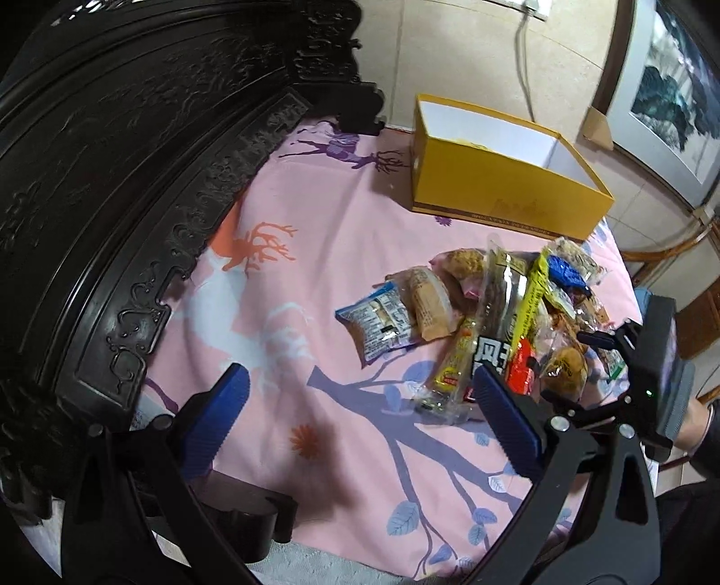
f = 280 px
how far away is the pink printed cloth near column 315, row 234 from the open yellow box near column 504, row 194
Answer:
0.263 metres
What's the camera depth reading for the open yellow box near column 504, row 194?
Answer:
0.327 metres
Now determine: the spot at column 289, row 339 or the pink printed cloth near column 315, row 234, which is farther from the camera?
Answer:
the pink printed cloth near column 315, row 234
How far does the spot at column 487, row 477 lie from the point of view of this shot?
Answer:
0.194 metres
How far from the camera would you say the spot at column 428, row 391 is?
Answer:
0.245 metres
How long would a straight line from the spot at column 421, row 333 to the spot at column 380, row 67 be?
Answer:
0.557 metres
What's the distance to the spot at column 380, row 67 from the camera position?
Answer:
0.461 metres
